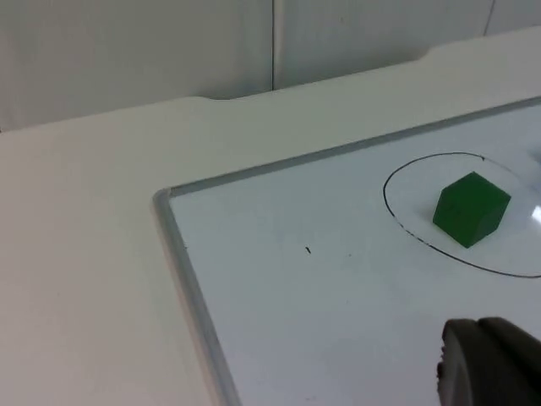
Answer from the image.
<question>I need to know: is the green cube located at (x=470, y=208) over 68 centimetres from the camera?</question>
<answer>no</answer>
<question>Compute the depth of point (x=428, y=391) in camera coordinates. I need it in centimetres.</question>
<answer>Roughly 43.5 centimetres.</answer>
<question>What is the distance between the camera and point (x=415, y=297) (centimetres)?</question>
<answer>Point (x=415, y=297) sits about 50.5 centimetres away.</answer>
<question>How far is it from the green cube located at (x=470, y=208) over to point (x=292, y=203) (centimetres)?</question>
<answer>Somewhere around 19.2 centimetres.</answer>
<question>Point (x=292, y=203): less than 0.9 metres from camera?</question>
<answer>yes</answer>
